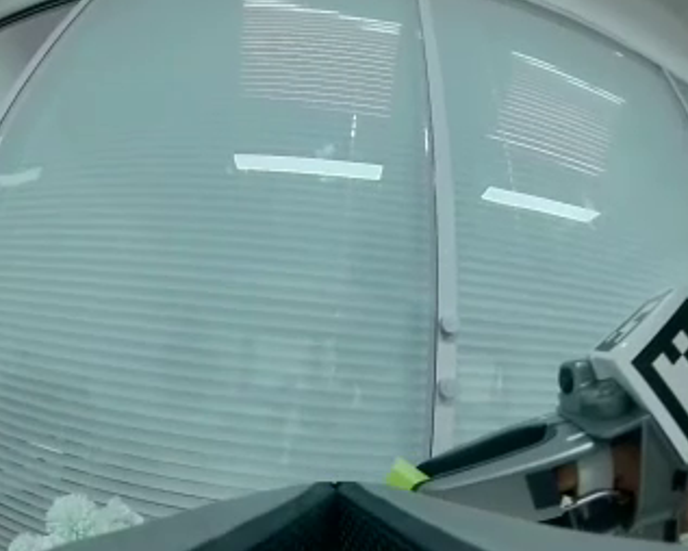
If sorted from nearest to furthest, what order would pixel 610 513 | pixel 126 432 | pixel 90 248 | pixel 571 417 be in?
pixel 610 513 < pixel 571 417 < pixel 126 432 < pixel 90 248

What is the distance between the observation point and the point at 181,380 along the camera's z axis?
44.0cm

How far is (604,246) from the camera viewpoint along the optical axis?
600 millimetres

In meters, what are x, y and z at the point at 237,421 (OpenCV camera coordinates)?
(-0.156, 0.210, 0.428)

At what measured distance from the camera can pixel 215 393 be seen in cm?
43.9

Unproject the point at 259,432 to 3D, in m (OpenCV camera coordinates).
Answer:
(-0.123, 0.225, 0.426)

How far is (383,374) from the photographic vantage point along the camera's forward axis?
0.47 m

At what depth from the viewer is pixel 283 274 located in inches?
20.19

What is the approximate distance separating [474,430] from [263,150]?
60.2 cm

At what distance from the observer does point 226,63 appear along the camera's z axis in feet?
2.21

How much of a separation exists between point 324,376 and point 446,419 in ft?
0.63

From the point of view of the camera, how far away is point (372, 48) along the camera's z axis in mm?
731

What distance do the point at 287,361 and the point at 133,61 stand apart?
81.6 cm

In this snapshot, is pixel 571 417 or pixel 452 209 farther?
pixel 452 209

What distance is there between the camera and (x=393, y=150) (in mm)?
621

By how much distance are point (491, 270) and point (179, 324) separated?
1.720ft

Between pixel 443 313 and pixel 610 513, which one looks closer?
pixel 610 513

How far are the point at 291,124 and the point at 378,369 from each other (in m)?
0.49

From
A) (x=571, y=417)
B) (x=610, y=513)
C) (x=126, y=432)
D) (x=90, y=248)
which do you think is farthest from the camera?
(x=90, y=248)

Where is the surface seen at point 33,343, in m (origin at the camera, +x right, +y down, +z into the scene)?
(-0.540, 0.098, 0.429)

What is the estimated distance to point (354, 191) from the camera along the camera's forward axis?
579mm

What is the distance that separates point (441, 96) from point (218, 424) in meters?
0.77
